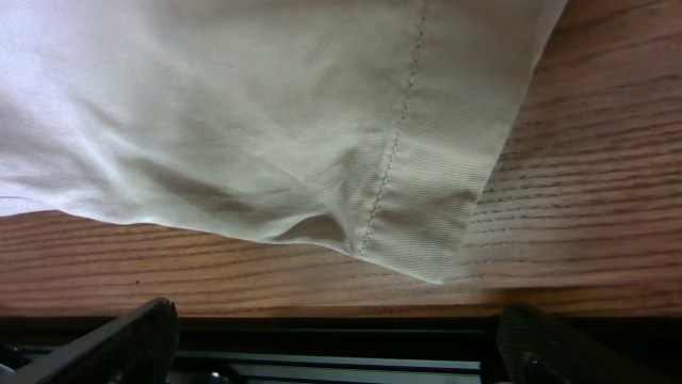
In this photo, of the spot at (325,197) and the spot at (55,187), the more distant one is the spot at (55,187).
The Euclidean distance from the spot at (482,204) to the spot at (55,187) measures 0.161 m.
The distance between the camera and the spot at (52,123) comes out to 0.117 m.
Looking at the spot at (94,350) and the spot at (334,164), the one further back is the spot at (334,164).
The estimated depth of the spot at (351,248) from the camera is 0.119 m.
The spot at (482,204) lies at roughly 0.112 m from the camera.
